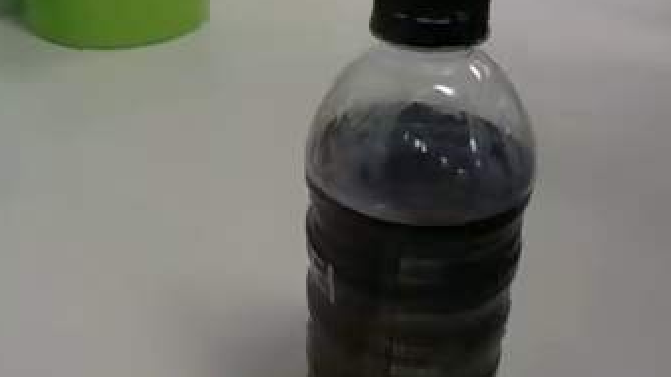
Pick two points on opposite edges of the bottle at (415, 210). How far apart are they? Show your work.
True span ≈ 6.4 cm
Endpoints: (306, 210), (525, 210)
Apparent span = 525 - 306 = 219 px
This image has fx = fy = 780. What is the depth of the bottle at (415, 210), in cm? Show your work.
Distance = focal length * true span / apparent span = 780 * 6.4 / 219 = 22.8 cm
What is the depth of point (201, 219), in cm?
41.3
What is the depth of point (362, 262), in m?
0.22
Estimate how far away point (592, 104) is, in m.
0.51
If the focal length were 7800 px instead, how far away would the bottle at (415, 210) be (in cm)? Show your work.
Distance = focal length * true span / apparent span = 7800 * 6.4 / 219 = 227.9 cm
